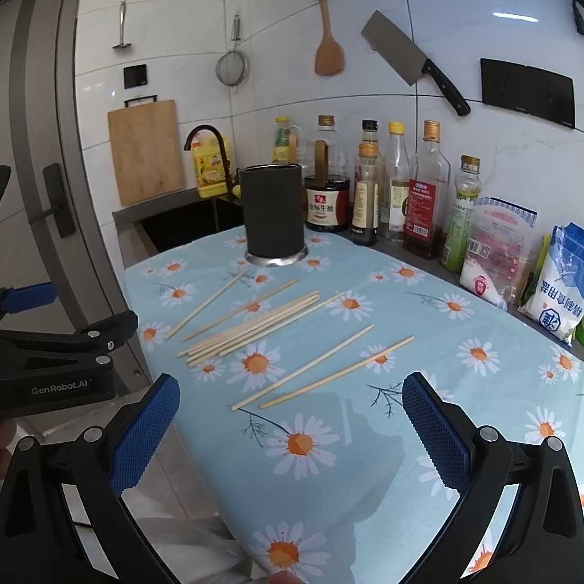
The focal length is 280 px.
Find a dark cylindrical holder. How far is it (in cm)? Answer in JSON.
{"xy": [271, 189], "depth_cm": 41.1}
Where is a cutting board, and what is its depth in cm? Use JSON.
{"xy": [147, 148], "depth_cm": 78.4}
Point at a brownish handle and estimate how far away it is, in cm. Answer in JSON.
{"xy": [321, 147], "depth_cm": 48.6}
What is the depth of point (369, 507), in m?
0.157
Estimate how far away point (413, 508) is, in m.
0.148
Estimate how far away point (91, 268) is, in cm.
87.7
